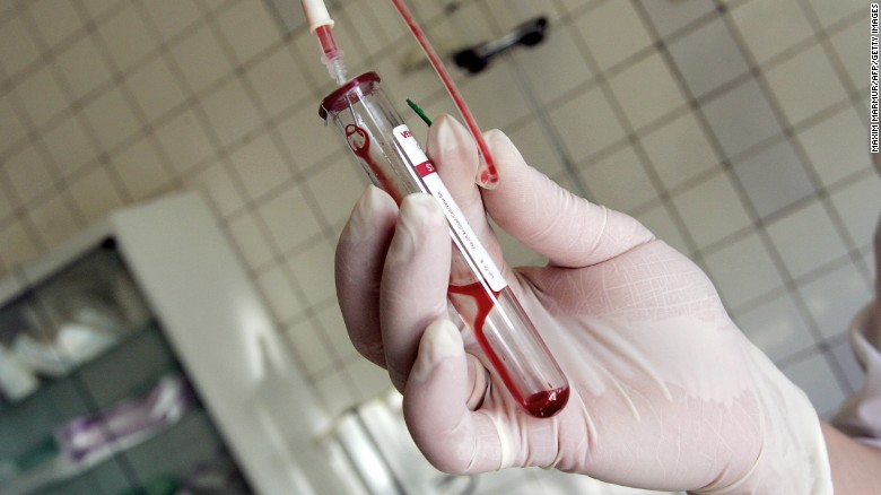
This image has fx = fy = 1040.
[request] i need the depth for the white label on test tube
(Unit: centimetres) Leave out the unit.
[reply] 26.9
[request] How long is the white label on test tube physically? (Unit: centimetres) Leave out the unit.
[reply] 5.0
